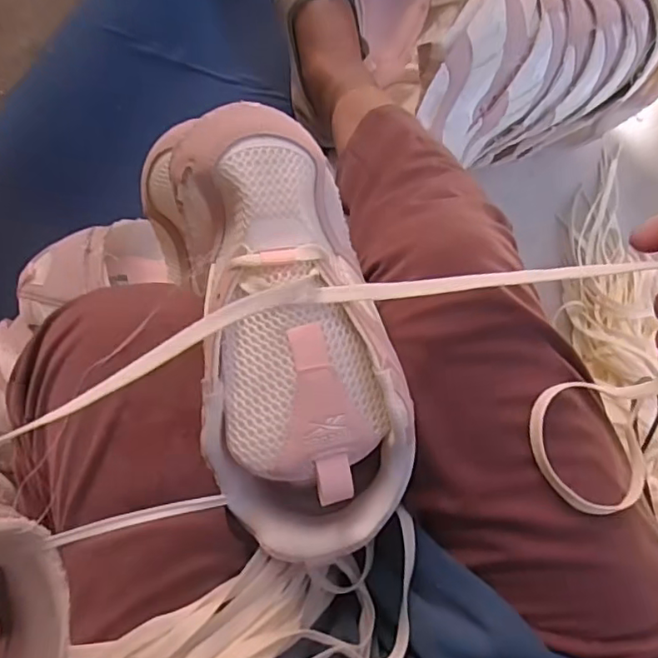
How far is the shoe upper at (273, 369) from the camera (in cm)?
27.4
